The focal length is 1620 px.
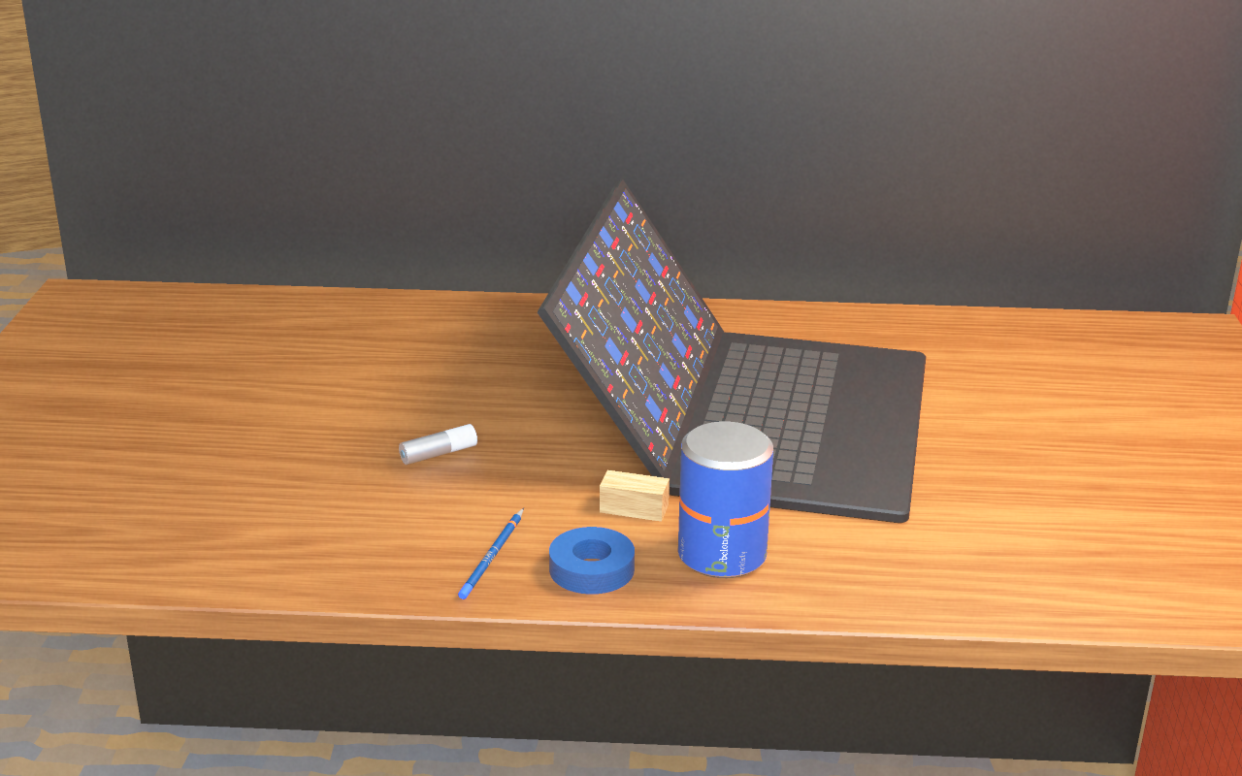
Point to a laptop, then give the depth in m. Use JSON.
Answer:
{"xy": [717, 374], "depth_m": 1.611}

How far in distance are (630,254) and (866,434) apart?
0.287m

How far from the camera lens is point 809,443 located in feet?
4.886

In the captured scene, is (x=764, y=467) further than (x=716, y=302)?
No

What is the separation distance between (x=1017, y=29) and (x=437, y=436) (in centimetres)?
76.7

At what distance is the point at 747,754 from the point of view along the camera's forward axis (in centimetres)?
218.9

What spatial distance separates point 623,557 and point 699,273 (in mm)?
629

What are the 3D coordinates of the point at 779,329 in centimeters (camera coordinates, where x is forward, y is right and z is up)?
(173.2, 17.0, 6.3)

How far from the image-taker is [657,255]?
1632mm

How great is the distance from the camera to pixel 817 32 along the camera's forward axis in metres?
1.733

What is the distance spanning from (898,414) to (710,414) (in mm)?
179

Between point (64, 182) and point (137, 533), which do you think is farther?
point (64, 182)

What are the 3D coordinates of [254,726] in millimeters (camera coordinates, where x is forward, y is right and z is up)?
(2223, -504, -465)

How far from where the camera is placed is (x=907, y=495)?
1413 millimetres

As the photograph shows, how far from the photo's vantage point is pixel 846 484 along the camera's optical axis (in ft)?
4.686

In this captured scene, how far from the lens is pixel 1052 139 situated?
1.776 m

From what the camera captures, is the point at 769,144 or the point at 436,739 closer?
the point at 769,144

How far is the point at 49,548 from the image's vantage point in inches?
53.06
